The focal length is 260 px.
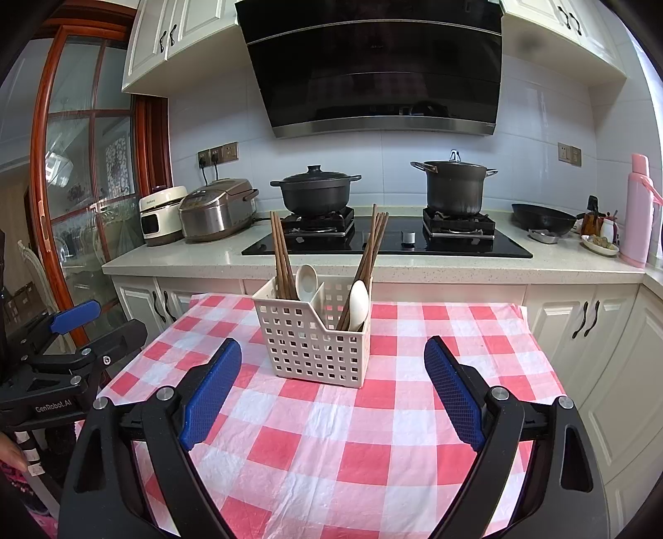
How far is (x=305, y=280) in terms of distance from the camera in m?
0.361

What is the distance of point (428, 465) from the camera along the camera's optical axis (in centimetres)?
21.5

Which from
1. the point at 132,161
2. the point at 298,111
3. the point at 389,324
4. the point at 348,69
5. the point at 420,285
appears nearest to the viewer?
the point at 389,324

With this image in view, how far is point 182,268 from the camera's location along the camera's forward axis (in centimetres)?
65.6

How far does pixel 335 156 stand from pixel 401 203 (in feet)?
1.136

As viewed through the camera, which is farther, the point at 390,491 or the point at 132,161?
the point at 132,161

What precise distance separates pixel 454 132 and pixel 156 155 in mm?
1533

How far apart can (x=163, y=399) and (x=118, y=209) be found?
1650 millimetres

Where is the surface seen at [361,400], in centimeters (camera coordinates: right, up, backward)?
(3.9, -17.6, -32.5)

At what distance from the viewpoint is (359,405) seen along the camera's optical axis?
1.040 feet

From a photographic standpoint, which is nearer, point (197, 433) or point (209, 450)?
point (197, 433)

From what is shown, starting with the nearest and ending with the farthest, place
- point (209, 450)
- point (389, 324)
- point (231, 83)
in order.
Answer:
point (209, 450) → point (389, 324) → point (231, 83)

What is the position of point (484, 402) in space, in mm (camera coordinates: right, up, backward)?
(51, -43, -67)

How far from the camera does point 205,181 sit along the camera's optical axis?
1168 mm

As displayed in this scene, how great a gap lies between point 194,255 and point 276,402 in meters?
0.597

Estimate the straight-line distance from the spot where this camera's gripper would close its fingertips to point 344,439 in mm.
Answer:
217

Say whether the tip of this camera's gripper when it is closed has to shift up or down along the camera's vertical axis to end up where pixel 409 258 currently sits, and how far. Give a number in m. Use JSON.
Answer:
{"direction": "up", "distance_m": 0.073}

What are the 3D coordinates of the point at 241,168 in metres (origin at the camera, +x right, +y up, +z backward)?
(-0.441, 0.509, -1.105)

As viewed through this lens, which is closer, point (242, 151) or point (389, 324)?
point (389, 324)

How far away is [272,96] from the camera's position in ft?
2.560

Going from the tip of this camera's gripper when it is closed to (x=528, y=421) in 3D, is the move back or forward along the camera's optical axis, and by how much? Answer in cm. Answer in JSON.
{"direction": "back", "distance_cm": 7.1}

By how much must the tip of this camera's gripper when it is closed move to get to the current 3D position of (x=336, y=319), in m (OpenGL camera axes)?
(0.004, -0.033, -0.263)

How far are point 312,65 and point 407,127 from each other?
422mm

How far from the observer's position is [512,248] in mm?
570

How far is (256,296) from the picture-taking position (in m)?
0.328

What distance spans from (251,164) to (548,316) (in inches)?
51.20

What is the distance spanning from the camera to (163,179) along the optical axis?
1144 millimetres
